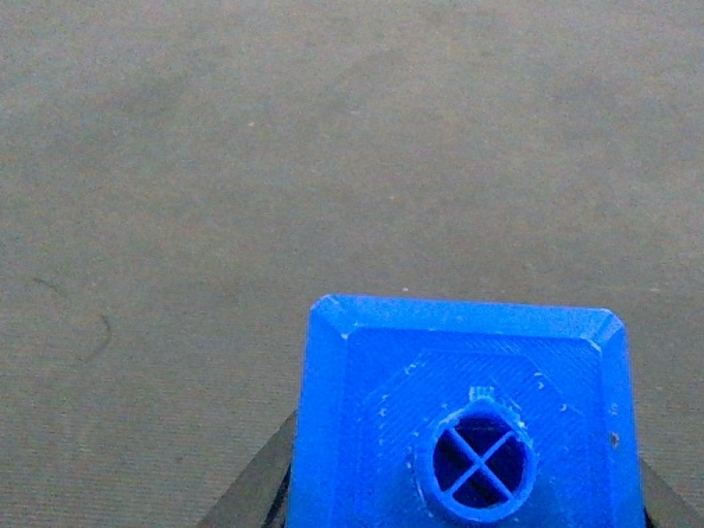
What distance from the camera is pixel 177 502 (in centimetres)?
27.6

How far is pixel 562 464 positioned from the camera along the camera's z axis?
0.218 feet

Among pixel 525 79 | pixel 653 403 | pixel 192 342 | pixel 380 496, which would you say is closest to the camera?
pixel 380 496

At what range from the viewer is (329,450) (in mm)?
69

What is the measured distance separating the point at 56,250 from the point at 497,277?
0.314 meters

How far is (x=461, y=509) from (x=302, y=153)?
1.534ft

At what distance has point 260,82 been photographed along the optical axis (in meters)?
0.619

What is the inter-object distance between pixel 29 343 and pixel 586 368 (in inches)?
14.40

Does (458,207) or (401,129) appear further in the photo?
(401,129)

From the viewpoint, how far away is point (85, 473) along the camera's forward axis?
0.291m

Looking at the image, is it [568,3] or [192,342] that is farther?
[568,3]

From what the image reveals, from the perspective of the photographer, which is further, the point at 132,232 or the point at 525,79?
the point at 525,79

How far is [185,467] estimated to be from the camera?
28.9cm

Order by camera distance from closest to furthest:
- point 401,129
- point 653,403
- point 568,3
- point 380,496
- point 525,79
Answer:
point 380,496 → point 653,403 → point 401,129 → point 525,79 → point 568,3

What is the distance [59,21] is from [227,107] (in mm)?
349

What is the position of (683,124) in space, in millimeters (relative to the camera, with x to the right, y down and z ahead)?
(328, -139, 534)

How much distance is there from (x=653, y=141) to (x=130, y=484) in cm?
51.0

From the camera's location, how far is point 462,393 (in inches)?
2.73

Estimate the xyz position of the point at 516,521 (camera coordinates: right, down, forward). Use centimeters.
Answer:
(2.0, 3.1, 6.4)

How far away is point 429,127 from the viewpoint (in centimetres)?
54.0

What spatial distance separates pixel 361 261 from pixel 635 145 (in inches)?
11.83

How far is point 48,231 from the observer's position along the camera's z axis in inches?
17.28

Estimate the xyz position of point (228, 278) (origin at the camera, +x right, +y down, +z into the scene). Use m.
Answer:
(-0.083, 0.010, 0.391)
